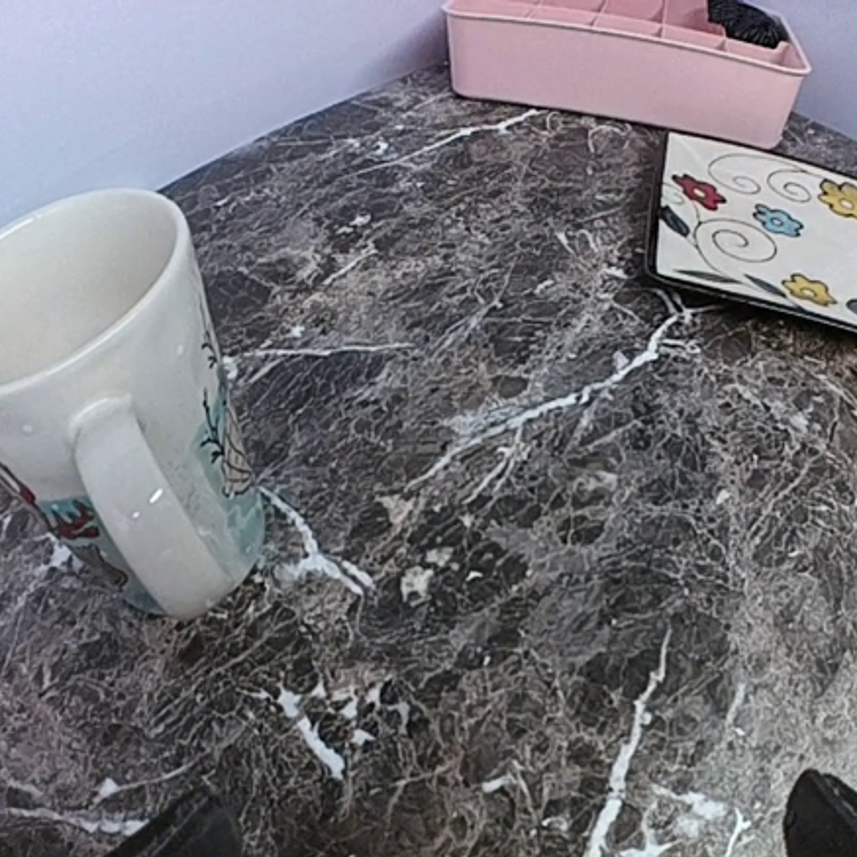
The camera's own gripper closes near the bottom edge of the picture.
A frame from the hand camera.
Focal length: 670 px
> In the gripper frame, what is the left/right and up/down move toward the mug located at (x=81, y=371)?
left 0.101 meters and up 0.054 meters
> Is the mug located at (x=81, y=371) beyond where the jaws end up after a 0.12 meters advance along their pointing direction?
no
